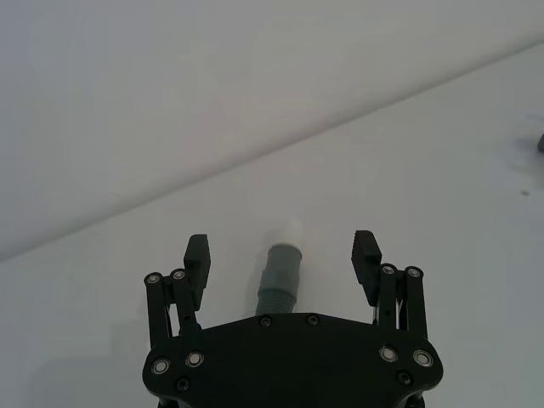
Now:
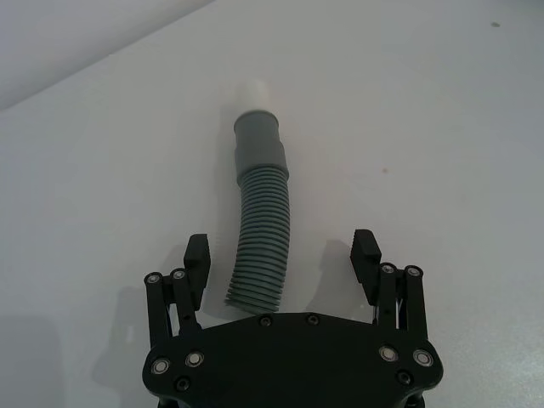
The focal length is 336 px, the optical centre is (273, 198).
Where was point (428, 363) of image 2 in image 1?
on the gripper
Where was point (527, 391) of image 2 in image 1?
out of view
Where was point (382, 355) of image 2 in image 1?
on the gripper
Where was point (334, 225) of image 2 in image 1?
hidden
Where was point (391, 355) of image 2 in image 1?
on the gripper
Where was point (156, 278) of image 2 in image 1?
on the gripper
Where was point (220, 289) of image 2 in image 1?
hidden
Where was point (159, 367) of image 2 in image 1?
on the gripper
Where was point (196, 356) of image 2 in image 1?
on the gripper
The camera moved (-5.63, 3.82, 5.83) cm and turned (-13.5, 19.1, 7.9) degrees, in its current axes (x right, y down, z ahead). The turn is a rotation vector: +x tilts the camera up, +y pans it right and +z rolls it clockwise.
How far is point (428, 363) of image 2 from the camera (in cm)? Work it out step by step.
Same point in image 1: it moves with the camera, so can't triangulate
Depth by eye ≈ 10.3 cm
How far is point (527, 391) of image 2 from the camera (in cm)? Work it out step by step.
Same point in image 1: out of view, so can't triangulate
Depth by eye ≈ 14.8 cm
